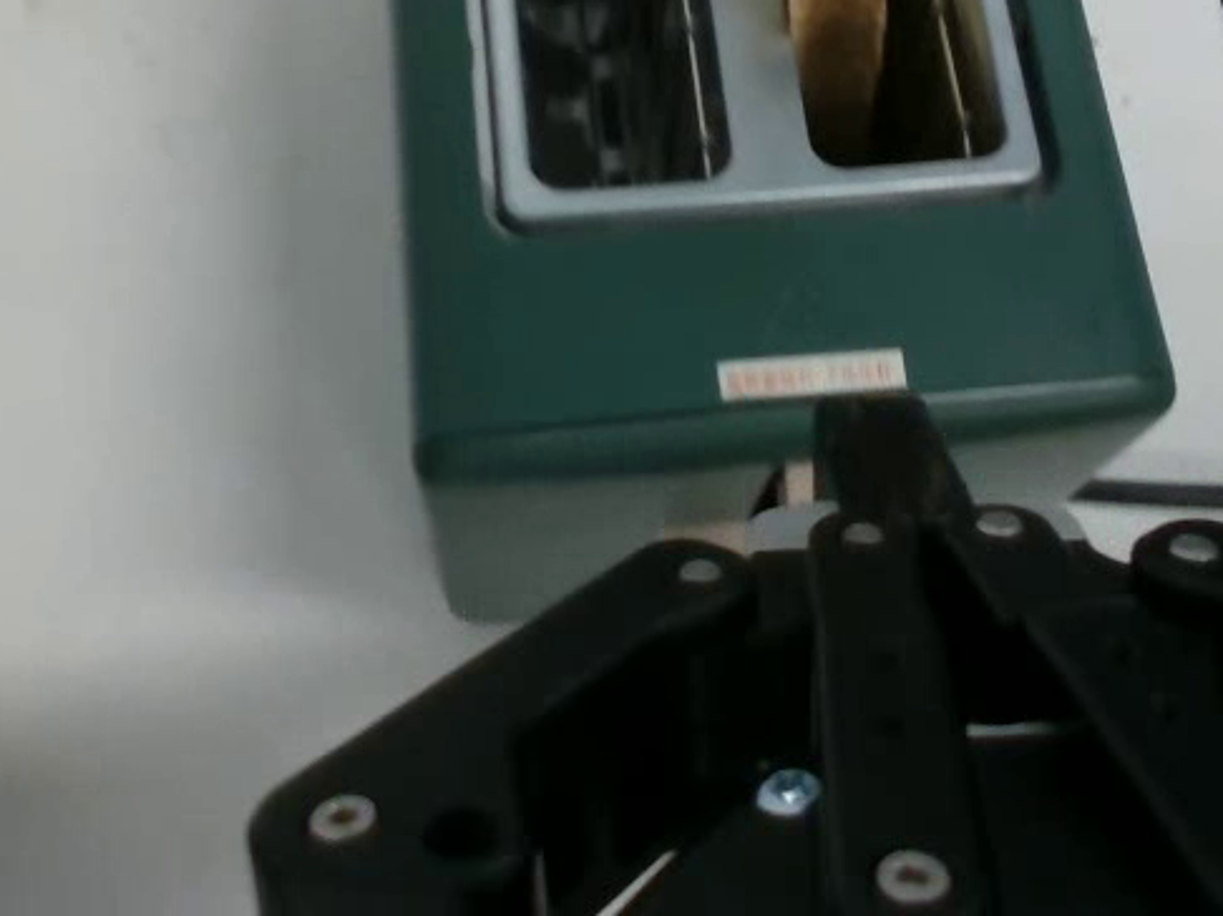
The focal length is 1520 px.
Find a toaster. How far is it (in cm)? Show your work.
Location: (650, 275)
Edges: (403, 165), (1109, 125)
Size in pixels = sqrt((1109 - 403)^2 + (165 - 125)^2) = 707 px
True size: about 12.1 cm
Distance from the camera = focal length * true size / size in pixels = 1520 * 12.1 / 707 = 26.0 cm
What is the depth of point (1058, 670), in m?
0.119
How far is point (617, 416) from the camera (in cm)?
23.7
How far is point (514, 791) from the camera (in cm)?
11.2
